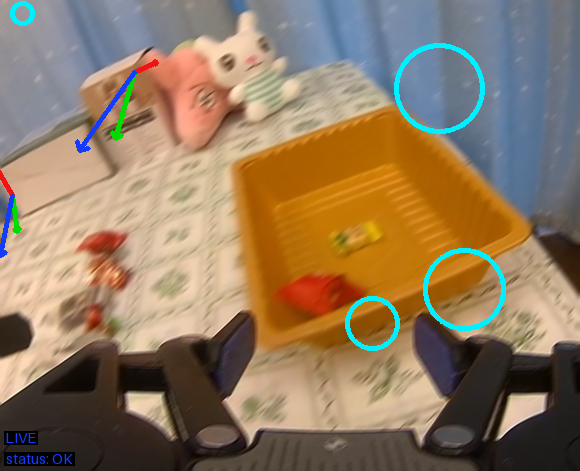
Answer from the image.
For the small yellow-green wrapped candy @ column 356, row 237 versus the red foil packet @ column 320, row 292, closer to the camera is the red foil packet.
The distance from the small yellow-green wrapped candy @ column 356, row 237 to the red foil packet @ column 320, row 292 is 3.6 inches.
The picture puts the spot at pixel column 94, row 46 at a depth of 36.9 inches.
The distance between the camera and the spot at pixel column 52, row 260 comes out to 22.8 inches.
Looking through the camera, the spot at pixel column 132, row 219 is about 23.0 inches away.
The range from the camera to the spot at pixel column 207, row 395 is 2.8 inches.
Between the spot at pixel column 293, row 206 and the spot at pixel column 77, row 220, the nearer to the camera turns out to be the spot at pixel column 293, row 206.
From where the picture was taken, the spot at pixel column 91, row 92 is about 25.7 inches away.
